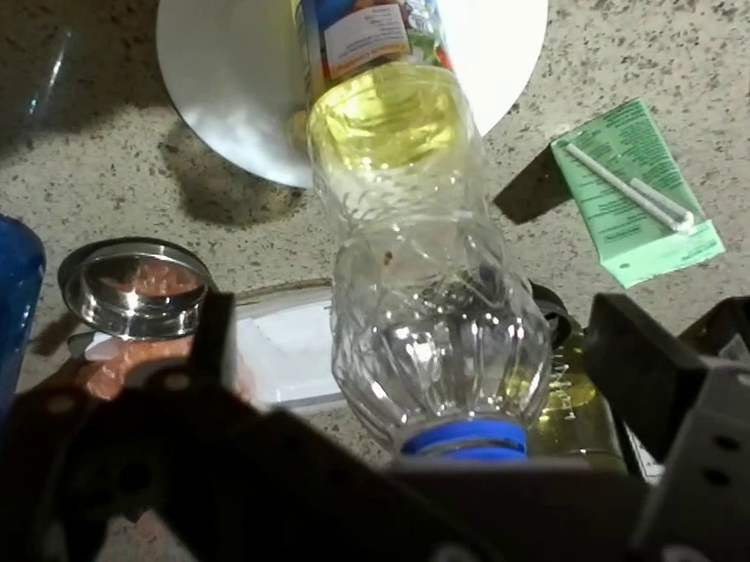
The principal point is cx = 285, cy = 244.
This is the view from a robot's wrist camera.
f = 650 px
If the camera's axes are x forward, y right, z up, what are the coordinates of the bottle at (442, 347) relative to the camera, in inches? (8.6, 2.0, -1.4)
